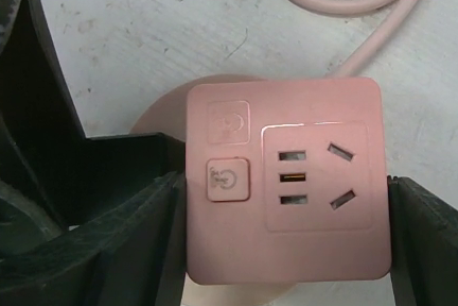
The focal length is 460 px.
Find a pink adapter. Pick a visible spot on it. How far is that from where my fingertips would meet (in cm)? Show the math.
Where the fingertips would meet: pixel (287, 184), depth ≈ 14.9 cm
Pink adapter: pixel (285, 170), depth ≈ 13.4 cm
Ahead = object depth - fingertip depth = 13.4 - 14.9 = -1.5 cm
Right of the fingertips ≈ 0.0 cm
Down from the fingertips ≈ -0.6 cm
Distance = sqrt(ahead^2 + right^2 + down^2) = sqrt((-1.5)^2 + 0.0^2 + (-0.6)^2) = 1.6 cm
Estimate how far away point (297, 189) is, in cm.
13.3
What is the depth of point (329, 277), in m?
0.13
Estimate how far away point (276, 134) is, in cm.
13.6
